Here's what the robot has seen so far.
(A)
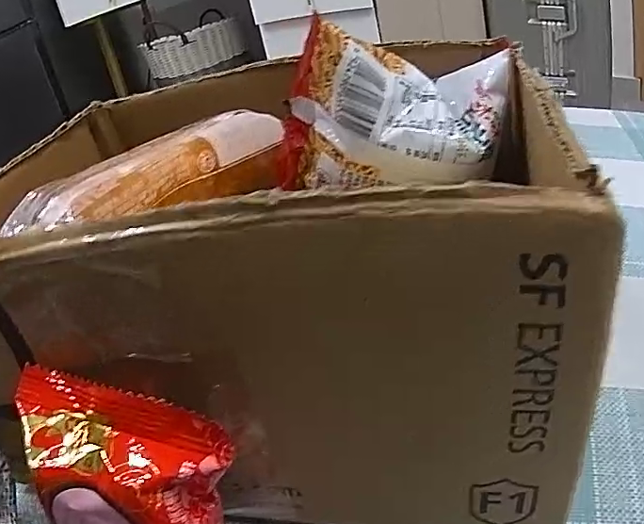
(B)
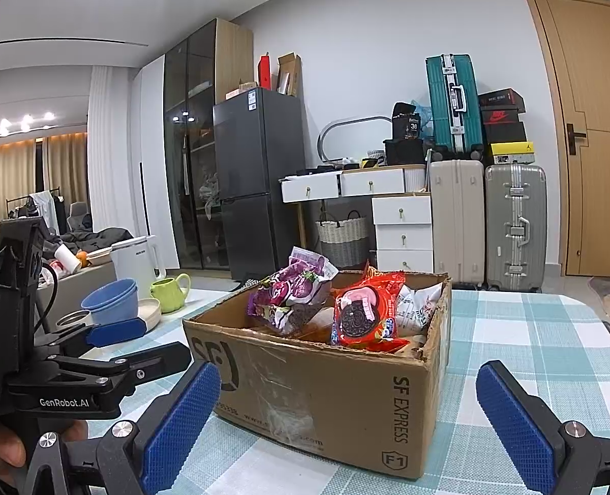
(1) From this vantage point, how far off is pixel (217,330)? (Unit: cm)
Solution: Approximately 21.4 centimeters.
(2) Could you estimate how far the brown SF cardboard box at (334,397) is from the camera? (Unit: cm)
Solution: Approximately 16.8 centimeters.
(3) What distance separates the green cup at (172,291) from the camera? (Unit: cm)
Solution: Approximately 86.4 centimeters.
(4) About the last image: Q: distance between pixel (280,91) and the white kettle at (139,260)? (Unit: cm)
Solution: Approximately 197.6 centimeters.
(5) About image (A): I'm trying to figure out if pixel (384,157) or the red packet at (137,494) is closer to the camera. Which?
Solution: The red packet at (137,494).
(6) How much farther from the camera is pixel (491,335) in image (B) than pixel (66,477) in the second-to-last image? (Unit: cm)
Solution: 20.9 centimeters.
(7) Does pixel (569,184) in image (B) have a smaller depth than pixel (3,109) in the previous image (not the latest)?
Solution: Yep.
